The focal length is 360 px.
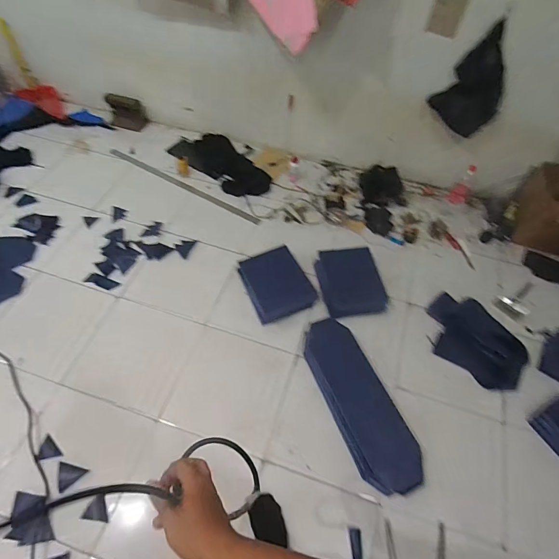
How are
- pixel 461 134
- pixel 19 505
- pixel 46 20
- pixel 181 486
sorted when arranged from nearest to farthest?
pixel 181 486 → pixel 19 505 → pixel 461 134 → pixel 46 20

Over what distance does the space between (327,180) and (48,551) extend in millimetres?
1849

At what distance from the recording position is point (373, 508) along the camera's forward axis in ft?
3.800

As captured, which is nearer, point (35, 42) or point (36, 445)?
point (36, 445)

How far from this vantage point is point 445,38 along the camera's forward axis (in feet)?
4.476

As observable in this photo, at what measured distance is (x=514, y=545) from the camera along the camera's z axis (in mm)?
1131

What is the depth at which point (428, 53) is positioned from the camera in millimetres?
1434

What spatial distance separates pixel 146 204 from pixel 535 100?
5.693 ft

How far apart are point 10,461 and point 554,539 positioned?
178.4 cm

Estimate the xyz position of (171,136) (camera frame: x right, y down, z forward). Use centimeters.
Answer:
(-61.8, -81.9, 204.6)

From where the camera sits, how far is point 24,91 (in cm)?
204.5

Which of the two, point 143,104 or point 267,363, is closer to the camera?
point 267,363

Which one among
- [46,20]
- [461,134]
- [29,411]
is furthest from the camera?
[46,20]

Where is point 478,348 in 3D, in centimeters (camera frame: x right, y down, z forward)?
(80.2, 27.9, 144.5)

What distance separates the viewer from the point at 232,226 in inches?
68.83

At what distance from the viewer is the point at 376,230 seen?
1.775 meters

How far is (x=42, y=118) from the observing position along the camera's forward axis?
6.738ft

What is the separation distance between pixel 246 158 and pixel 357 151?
2.018 ft

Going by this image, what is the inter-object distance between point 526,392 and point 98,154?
2.294 metres

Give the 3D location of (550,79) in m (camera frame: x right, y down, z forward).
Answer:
(1.000, -0.740, 1.324)

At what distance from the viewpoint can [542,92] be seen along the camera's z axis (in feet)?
4.482

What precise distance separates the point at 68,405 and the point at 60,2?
198.1 centimetres

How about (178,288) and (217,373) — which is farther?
(178,288)
